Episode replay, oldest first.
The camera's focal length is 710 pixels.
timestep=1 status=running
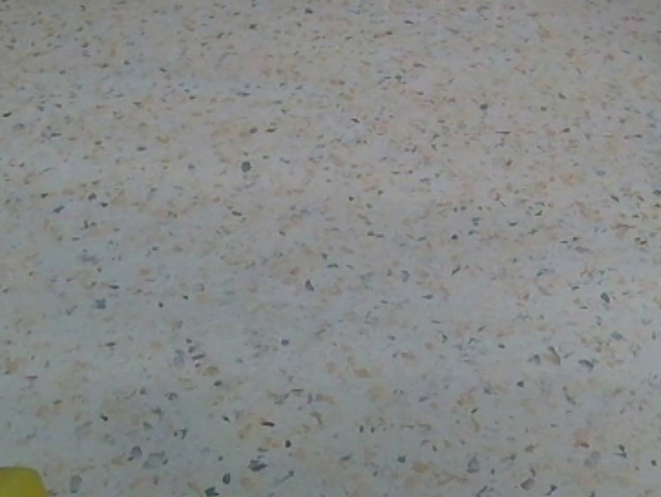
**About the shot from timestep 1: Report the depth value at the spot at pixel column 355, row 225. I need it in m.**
0.232

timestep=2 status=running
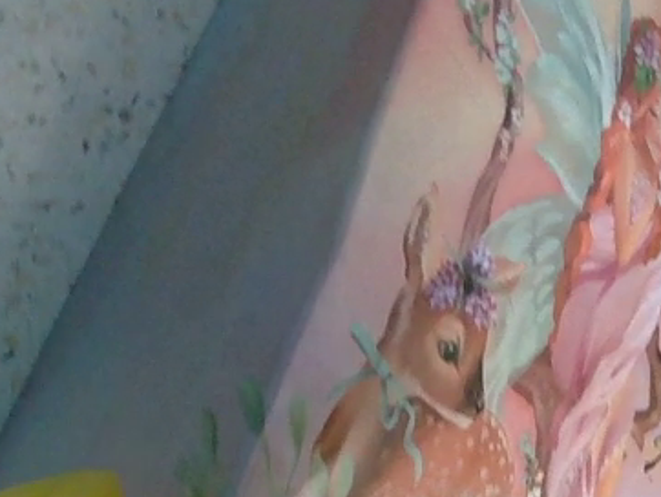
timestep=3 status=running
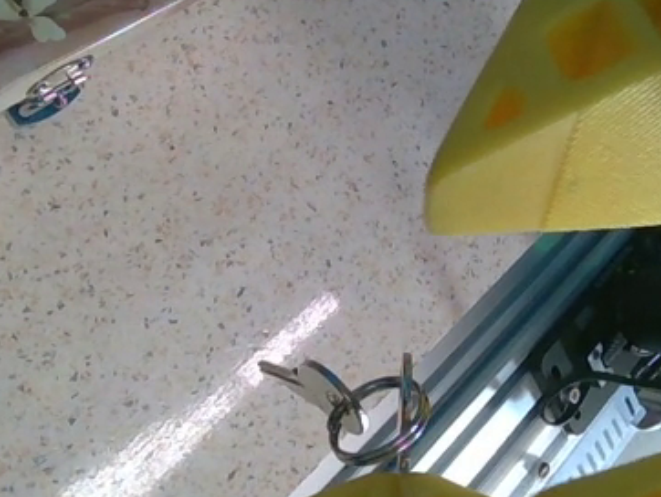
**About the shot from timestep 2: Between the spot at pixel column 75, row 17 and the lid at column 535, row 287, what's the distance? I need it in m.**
0.116

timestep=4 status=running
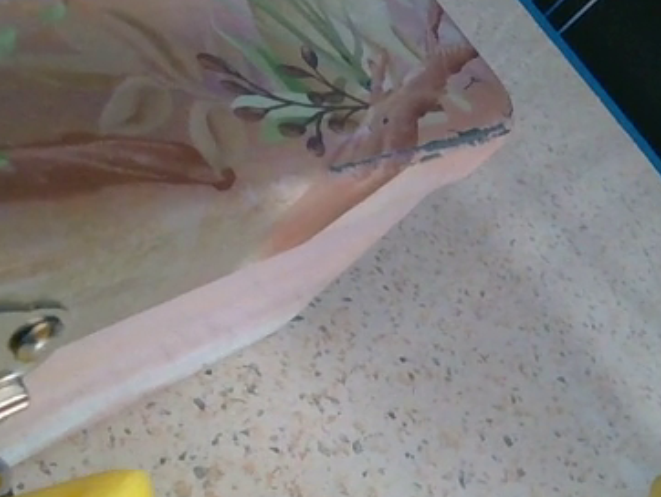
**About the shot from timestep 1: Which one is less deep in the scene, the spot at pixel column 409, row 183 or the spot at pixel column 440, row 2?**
spot at pixel column 409, row 183

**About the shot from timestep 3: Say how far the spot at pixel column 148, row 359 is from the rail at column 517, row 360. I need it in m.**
0.227

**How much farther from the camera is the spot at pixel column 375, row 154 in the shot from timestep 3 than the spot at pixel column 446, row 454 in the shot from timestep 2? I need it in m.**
0.259

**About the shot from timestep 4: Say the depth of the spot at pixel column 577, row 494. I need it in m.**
0.226

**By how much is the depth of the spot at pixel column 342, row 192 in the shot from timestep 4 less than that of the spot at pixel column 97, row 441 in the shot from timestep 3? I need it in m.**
0.206

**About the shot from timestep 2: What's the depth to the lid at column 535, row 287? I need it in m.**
0.125

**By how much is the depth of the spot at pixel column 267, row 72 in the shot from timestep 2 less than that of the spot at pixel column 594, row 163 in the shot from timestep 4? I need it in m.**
0.274

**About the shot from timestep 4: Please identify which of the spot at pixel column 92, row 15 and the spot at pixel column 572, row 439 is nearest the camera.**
spot at pixel column 92, row 15

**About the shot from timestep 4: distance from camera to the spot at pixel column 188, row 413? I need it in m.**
0.161

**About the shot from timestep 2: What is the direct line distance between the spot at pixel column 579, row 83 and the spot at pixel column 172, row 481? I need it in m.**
0.102

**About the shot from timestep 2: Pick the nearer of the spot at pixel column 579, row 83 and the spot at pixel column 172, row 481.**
spot at pixel column 172, row 481

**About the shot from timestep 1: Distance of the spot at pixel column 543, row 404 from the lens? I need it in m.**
0.187

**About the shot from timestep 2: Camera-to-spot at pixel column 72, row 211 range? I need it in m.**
0.162

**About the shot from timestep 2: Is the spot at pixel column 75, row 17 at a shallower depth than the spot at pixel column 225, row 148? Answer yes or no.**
no

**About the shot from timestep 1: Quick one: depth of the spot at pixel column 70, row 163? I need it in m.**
0.251

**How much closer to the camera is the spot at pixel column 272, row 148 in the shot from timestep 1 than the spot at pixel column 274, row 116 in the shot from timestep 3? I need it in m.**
0.084

